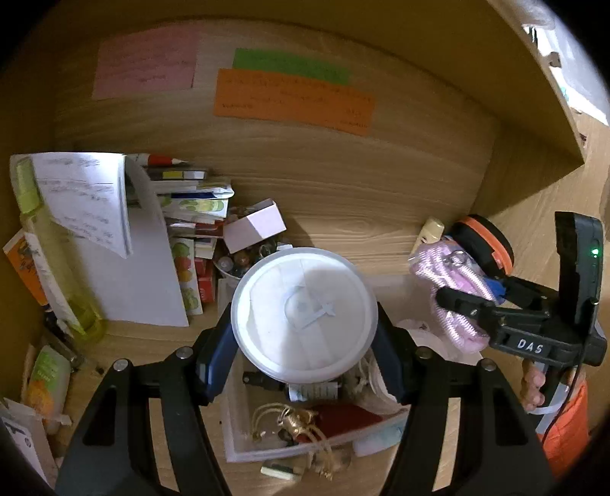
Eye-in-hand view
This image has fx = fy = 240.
Q1. How much farther from the camera is pixel [256, 115] than pixel [357, 375] (inches)?
A1. 2.7

Q2. Looking at this photo, is pixel [504, 231] or pixel [174, 128] farther from where the picture was taken?
A2. pixel [504, 231]

Q3. Which one is more distant from the lens: pixel [372, 187] or pixel [432, 269]?
A3. pixel [372, 187]

Q4. What is the depth value of pixel [187, 79] (inches)?
A4. 7.7

Q5. Any idea how far pixel [432, 269] is from pixel [256, 115] (inches)?
A5. 10.1

Q6. How far apart, point to point, are pixel [187, 79] and pixel [357, 375] (inches)?
A6. 14.1

